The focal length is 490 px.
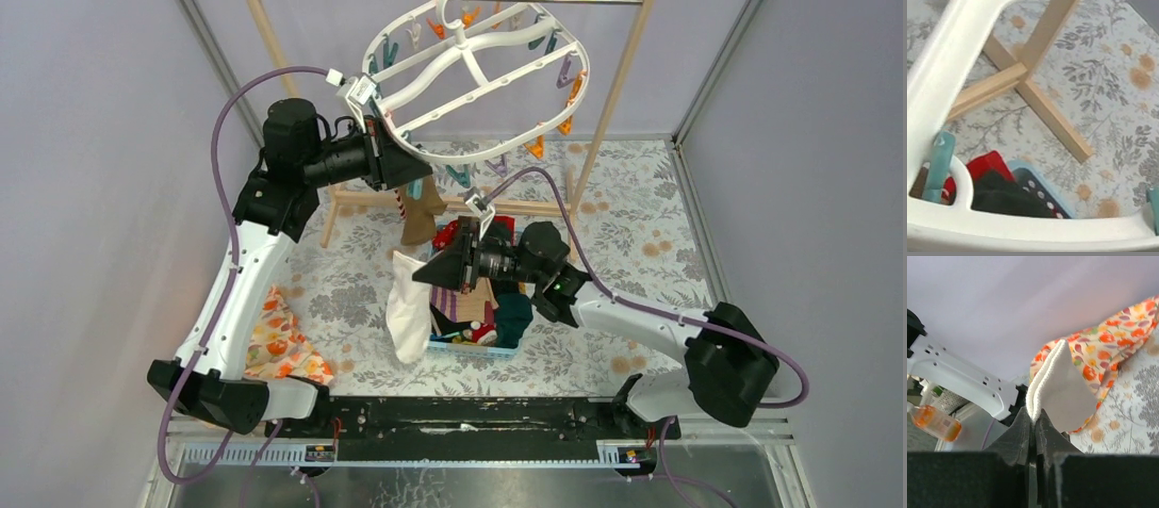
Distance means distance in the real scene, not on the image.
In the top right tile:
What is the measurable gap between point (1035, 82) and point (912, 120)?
580 mm

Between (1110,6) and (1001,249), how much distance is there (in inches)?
30.07

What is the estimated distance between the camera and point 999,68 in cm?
67.8

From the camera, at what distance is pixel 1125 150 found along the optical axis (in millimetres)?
680

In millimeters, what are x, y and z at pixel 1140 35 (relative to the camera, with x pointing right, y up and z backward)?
(176, 150, -812)

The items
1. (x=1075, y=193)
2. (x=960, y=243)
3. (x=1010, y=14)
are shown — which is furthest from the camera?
(x=1010, y=14)

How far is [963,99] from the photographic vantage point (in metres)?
0.60

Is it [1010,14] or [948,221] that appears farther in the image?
[1010,14]

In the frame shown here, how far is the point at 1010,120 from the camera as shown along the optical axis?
64.4cm

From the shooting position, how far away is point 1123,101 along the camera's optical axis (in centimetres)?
72.6

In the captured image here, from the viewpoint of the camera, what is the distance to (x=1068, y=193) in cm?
61.4

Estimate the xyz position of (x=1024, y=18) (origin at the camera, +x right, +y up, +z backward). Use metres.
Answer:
(-0.007, 0.150, -0.743)

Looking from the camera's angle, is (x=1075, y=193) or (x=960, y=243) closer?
(x=960, y=243)

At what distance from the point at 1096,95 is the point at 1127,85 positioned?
0.06m

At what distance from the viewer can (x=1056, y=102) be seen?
0.68 m

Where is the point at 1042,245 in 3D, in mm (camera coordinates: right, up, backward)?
(2, -25, -105)

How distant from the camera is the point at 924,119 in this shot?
0.11 meters

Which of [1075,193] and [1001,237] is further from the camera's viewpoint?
[1075,193]

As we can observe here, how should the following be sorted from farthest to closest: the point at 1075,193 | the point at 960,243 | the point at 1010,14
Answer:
the point at 1010,14 > the point at 1075,193 > the point at 960,243

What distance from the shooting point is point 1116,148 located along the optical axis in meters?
0.68

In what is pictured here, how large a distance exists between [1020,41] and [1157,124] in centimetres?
22.7

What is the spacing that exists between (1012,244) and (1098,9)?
0.74m

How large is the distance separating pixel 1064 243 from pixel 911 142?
0.04m
